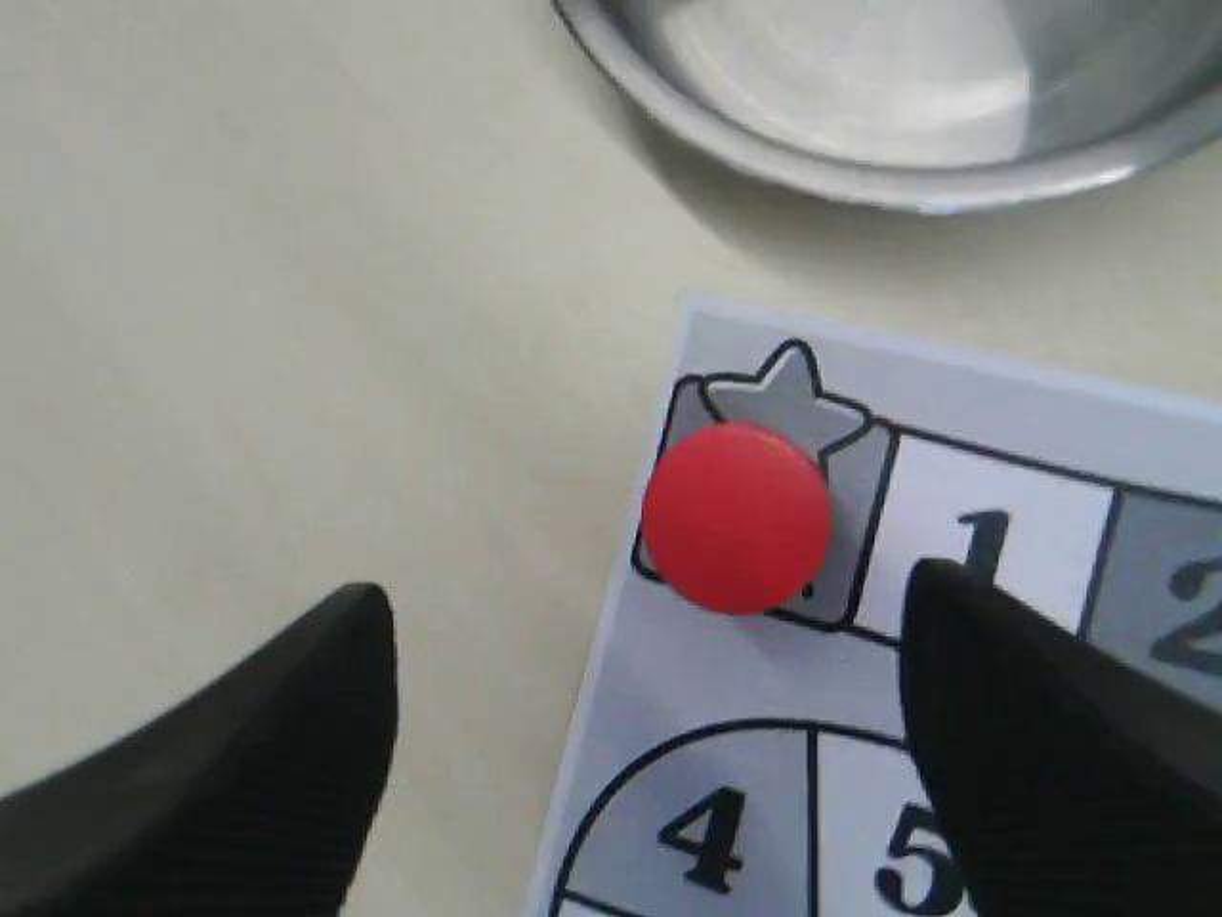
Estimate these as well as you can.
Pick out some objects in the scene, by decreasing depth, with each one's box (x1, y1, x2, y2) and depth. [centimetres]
- number board: [525, 302, 1222, 917], 21.9 cm
- metal bowl: [556, 0, 1222, 212], 21.7 cm
- red round token: [642, 422, 832, 615], 16.6 cm

